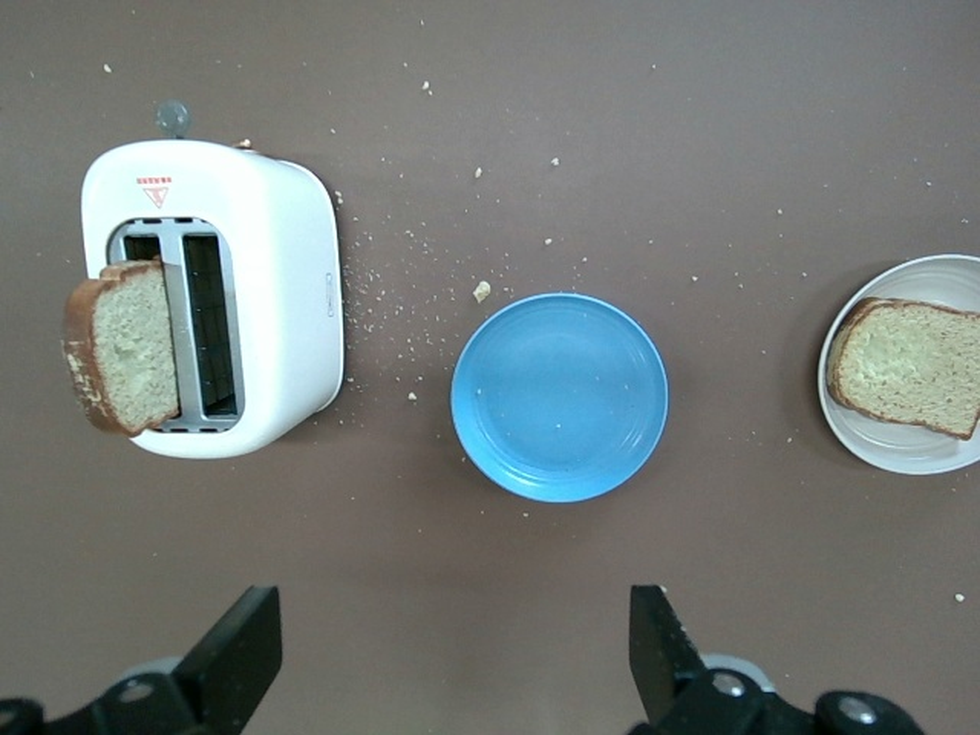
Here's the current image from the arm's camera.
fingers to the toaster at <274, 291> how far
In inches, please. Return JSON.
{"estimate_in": 12.2}
